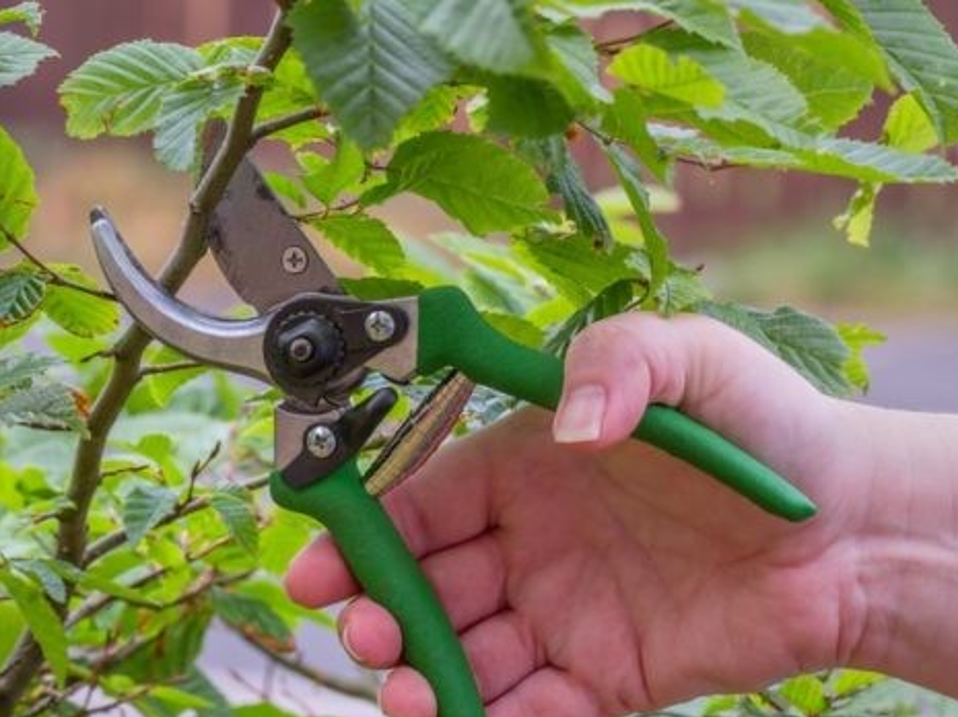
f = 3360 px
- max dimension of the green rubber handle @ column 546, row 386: 0.116 metres.
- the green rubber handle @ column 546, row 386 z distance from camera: 0.886 metres.
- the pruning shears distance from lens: 0.912 metres.
